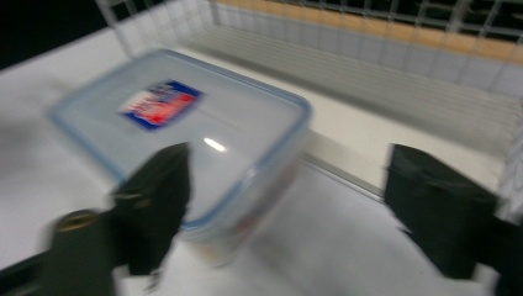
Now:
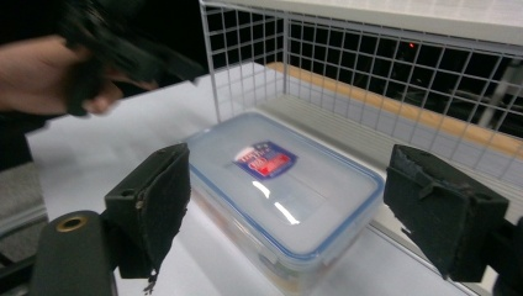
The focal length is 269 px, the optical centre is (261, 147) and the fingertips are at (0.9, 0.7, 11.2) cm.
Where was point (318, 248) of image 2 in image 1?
[215, 207]
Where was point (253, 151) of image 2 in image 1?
[146, 95]
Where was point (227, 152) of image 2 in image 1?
[115, 102]
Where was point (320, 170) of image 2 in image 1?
[231, 105]
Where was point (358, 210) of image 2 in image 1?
[275, 148]
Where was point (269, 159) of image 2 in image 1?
[166, 102]
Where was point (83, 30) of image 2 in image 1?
out of view
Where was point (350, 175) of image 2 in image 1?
[270, 105]
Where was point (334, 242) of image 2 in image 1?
[237, 198]
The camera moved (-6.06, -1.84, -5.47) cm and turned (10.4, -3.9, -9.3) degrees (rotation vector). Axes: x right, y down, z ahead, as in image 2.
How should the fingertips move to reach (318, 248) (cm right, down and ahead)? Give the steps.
Same point in image 1: (215, 207)
Lens distortion: small
Without the rotation = (215, 207) rotated by (-10.4, 3.9, 9.3) degrees = (218, 253)
Parallax in x = 218 - 318 = -100 px
Pixels from centre = 218 - 261 = -43 px
Depth = (focal length · move right - pixels from centre · move ahead) / parallax = (269 · (-6.06) - (-43) · (-5.47)) / (-100) = (-1630.14 - 235.21) / (-100) = -1865.35 / (-100) = 18.7 cm
Right of the camera = (x - centre x) · depth / focal length = (318 - 261) · 18.7 / 269 = 4.0 cm
Down from the camera = (y - centre y) · depth / focal length = (248 - 147) · 18.7 / 269 = 7.0 cm
Offset = (right, down, depth) - fingertips = (4.0, 7.0, 18.7) - (0.9, 0.7, 11.2) = (3.1, 6.3, 7.5) cm
Would the fingertips close on that exact spot? no
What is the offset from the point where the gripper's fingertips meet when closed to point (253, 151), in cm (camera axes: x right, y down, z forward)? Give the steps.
Same point in image 1: (146, 95)
Lens distortion: small
Without the rotation = (146, 95) rotated by (-10.4, 3.9, 9.3) degrees = (175, 129)
Parallax in x = 175 - 253 = -78 px
Pixels from centre = 175 - 261 = -86 px
Depth = (focal length · move right - pixels from centre · move ahead) / parallax = (269 · (-6.06) - (-86) · (-5.47)) / (-78) = (-1630.14 - 470.42) / (-78) = -2100.56 / (-78) = 26.9 cm
Right of the camera = (x - centre x) · depth / focal length = (253 - 261) · 26.9 / 269 = -0.8 cm
Down from the camera = (y - centre y) · depth / focal length = (151 - 147) · 26.9 / 269 = 0.4 cm
Offset = (right, down, depth) - fingertips = (-0.8, 0.4, 26.9) - (0.9, 0.7, 11.2) = (-1.7, -0.3, 15.7) cm
Would the fingertips close on that exact spot? no
